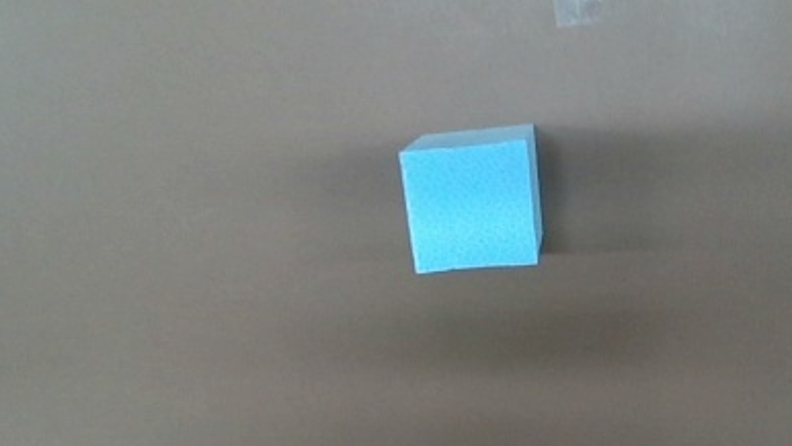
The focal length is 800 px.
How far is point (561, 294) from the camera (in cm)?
45.1
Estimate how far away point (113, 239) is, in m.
0.479
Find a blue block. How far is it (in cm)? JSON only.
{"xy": [470, 179], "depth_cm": 37.9}
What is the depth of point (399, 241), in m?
0.454
